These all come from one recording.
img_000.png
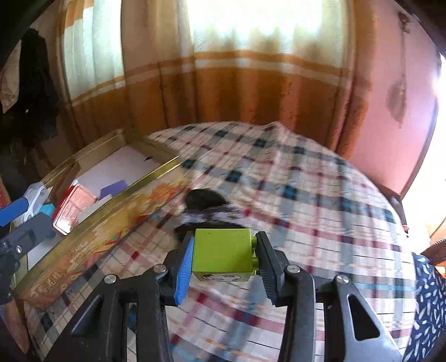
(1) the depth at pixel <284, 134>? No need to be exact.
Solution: 31 cm
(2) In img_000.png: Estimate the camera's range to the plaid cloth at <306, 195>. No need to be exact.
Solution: 21 cm
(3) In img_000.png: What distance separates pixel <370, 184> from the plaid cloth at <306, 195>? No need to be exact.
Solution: 13 cm
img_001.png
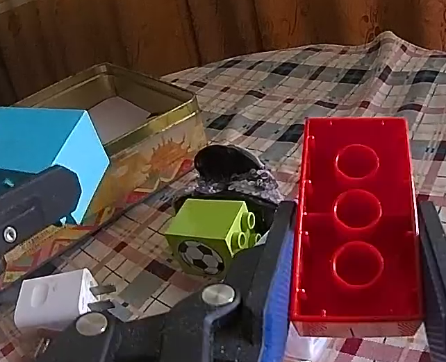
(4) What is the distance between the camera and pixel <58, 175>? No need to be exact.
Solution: 15 cm
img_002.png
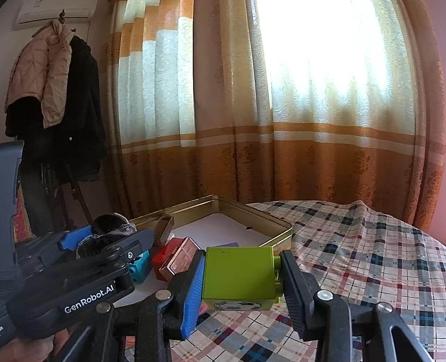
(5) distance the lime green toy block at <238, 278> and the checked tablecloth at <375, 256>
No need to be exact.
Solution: 27 cm
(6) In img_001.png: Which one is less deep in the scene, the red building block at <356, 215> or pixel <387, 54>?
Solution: The red building block at <356, 215>
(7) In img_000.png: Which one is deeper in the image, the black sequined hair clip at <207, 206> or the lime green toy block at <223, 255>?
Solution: The black sequined hair clip
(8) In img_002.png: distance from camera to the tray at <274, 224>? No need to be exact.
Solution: 31 cm
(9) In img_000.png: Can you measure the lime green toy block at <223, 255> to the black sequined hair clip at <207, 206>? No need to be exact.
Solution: 6 cm
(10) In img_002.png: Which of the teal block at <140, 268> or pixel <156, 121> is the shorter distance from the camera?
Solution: The teal block at <140, 268>
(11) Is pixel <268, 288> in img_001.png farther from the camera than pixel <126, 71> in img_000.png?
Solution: No
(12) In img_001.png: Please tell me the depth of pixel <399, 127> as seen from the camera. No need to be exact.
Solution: 12 cm
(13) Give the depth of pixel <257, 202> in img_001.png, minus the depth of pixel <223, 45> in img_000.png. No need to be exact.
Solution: -21 cm
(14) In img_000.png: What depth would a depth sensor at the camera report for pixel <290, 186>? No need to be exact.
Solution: 22 cm
